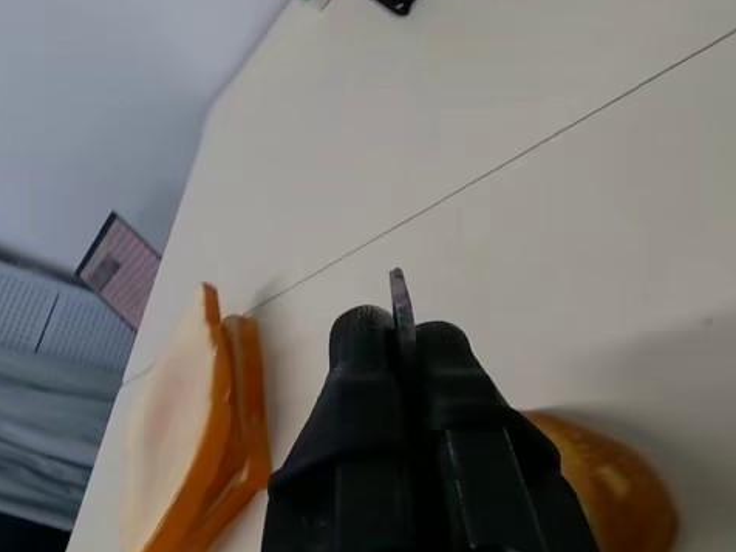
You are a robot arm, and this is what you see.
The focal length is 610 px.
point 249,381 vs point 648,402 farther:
point 249,381
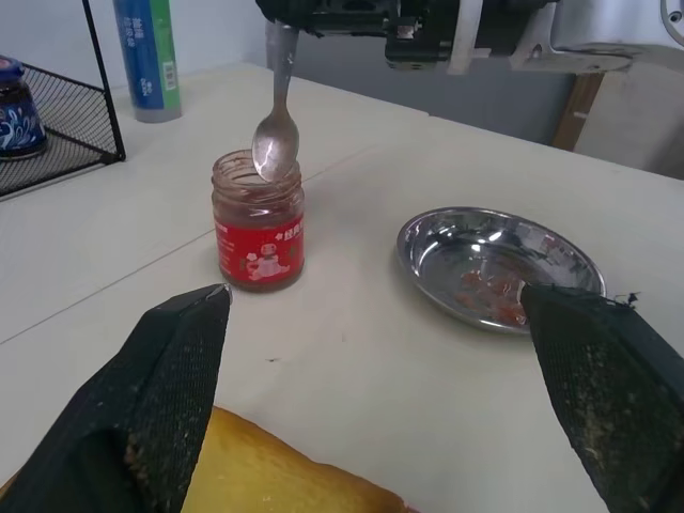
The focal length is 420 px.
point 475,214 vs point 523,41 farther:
point 475,214
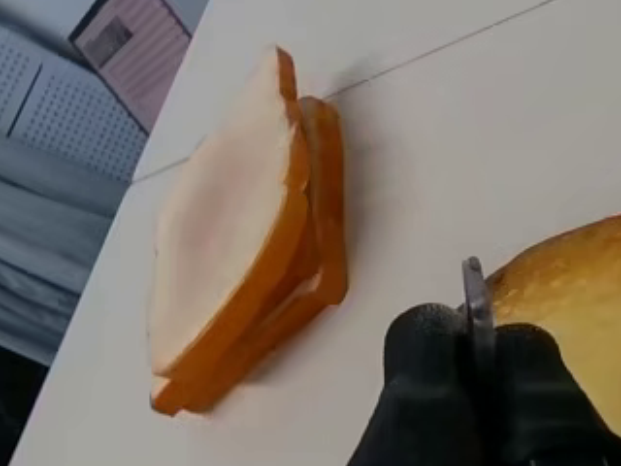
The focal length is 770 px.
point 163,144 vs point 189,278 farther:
point 163,144
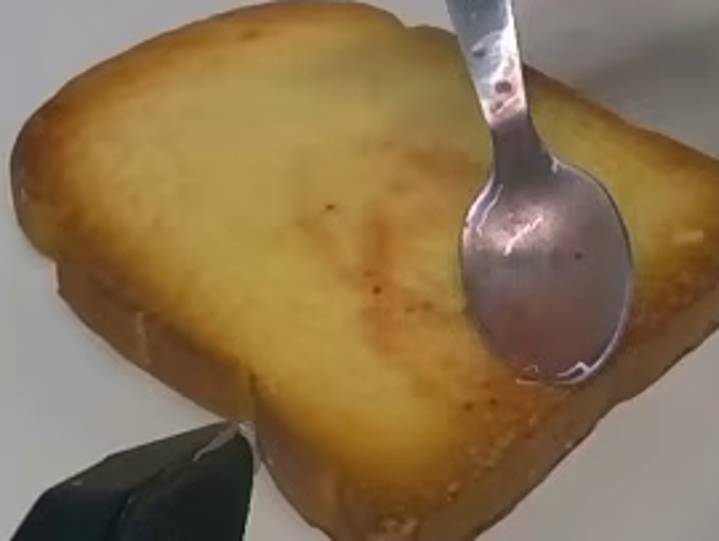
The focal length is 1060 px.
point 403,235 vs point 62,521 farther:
point 403,235
